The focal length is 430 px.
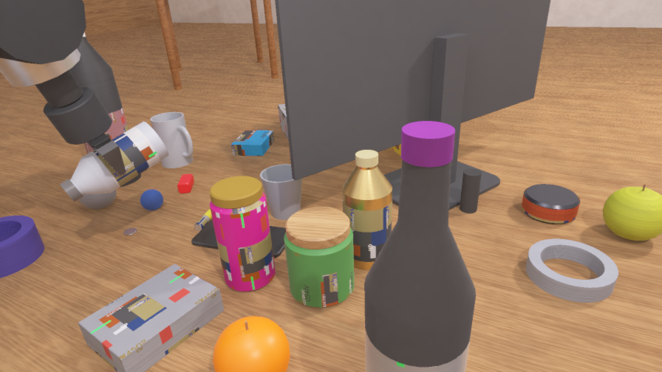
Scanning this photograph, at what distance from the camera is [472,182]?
707mm

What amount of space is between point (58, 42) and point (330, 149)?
14.13 inches

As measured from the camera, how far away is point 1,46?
411mm

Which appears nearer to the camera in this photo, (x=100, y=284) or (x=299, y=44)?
(x=299, y=44)

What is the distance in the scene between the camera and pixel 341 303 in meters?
0.551

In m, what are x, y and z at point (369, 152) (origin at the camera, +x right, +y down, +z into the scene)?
(0.051, -0.045, 0.569)

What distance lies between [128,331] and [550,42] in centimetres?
234.8

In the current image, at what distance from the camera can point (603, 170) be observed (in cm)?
85.8

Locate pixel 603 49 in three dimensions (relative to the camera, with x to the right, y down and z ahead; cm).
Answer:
(124.2, -62.2, 194.5)

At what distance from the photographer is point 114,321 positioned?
48.9cm

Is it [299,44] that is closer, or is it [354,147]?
[299,44]

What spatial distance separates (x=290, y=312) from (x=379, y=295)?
0.289 m

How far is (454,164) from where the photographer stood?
800mm

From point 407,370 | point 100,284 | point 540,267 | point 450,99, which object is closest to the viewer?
point 407,370

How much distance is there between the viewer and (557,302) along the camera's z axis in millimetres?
534

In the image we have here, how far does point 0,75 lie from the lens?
2068mm

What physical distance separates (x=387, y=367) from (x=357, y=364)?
185 mm
